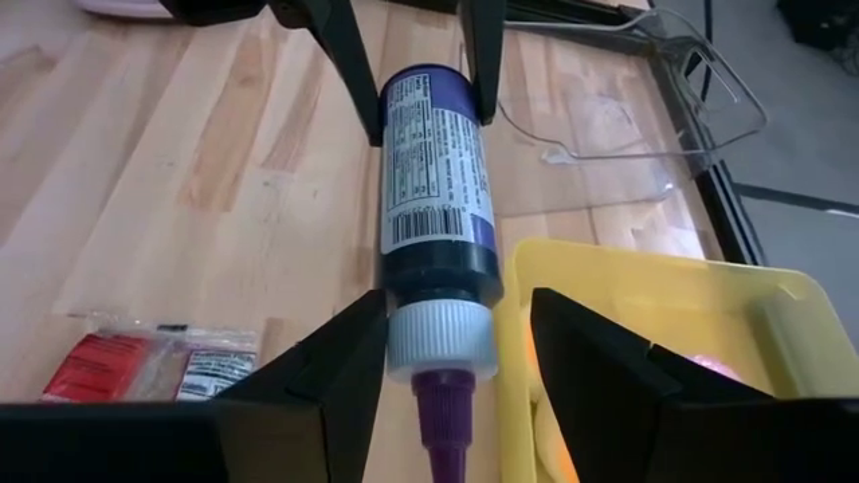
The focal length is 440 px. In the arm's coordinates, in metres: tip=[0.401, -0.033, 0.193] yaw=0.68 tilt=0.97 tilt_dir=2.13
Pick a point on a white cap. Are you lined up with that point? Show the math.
White cap: pixel (440, 334)
Going straight down, the gripper lands at: (471, 312)
Error right in the picture ≈ -0.010 m
Error up in the picture ≈ -0.010 m
Picture right, in the arm's axes = (cos(yaw), sin(yaw)) = (cos(0.68), sin(0.68)) = (0.778, 0.629)
Picture up, in the arm's axes = (-sin(yaw), cos(yaw)) = (-0.629, 0.778)
Move = error right × picture right + error up × picture up = -0.010 × (0.778, 0.629) + (-0.010) × (-0.629, 0.778) = (-0.001, -0.014) m
Target = tip + move = (0.401, -0.033) + (-0.001, -0.014) = (0.400, -0.047) m
Length of the move = √((-0.001)² + (-0.014)²) = 0.014 m
Lined up (within 0.02 m)? 0.014 < 0.02, so yes
